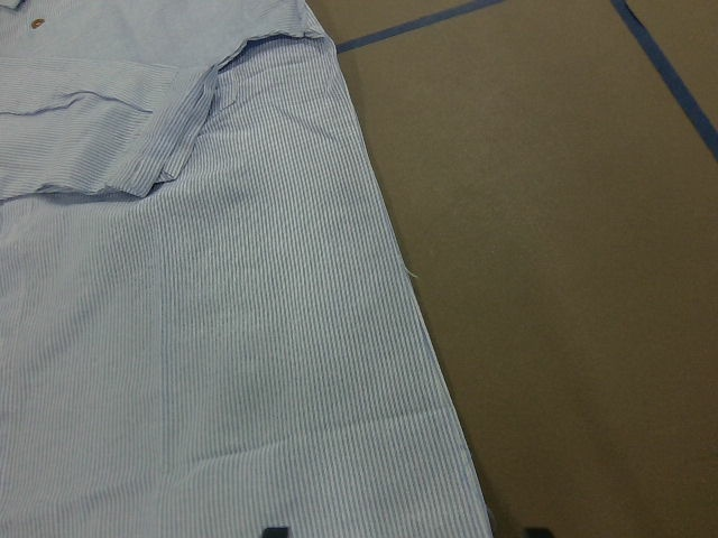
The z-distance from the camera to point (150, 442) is 28.7 centimeters.
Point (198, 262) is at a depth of 33.5 centimeters.
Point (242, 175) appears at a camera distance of 35.4 centimeters.
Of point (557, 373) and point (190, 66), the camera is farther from point (190, 66).
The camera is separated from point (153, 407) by 29.6 centimeters.
